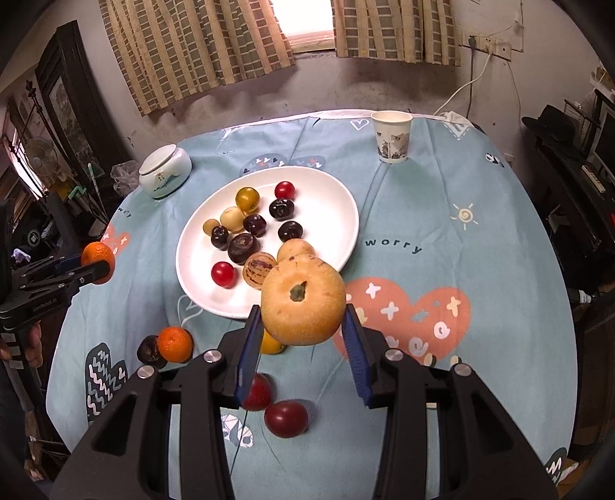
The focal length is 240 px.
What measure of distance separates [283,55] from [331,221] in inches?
33.22

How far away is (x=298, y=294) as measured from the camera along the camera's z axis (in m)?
0.105

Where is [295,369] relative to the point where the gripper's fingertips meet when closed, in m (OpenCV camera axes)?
(-0.011, 0.082, 0.089)

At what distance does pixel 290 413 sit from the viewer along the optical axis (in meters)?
0.166

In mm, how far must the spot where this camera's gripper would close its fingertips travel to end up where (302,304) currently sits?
30

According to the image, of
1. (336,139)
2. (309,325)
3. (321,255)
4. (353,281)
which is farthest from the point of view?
(336,139)

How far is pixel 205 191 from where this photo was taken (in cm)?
43.5

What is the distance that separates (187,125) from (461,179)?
4.300 ft

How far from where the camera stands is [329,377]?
8.16 inches

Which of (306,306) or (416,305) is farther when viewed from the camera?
(416,305)

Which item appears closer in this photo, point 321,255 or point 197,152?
point 321,255

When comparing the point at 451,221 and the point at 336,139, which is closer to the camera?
the point at 451,221

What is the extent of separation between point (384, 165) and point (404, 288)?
231 mm

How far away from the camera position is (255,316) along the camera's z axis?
10.7 cm

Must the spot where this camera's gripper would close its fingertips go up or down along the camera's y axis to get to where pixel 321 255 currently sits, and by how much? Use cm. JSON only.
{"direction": "up", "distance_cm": 3.1}

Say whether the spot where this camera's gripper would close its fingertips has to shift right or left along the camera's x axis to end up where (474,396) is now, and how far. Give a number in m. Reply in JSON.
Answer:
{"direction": "right", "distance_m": 0.054}

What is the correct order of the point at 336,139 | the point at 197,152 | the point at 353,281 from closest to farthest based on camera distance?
the point at 353,281
the point at 336,139
the point at 197,152

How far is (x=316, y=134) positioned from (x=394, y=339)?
0.430m

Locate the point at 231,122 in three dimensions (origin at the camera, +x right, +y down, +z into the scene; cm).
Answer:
(-37.1, -65.9, 104.1)

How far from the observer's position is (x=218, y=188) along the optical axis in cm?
43.1

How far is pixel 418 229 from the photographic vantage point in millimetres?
281

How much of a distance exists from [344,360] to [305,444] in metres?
0.096

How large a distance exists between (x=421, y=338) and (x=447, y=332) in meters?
0.030

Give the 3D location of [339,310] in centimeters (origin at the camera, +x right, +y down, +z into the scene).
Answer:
(1.6, 2.7, 10.4)

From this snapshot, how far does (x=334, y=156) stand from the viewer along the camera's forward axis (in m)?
0.408

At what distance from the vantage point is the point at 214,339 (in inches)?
9.89

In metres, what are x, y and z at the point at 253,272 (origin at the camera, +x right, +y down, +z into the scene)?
(-0.054, 0.022, 0.247)
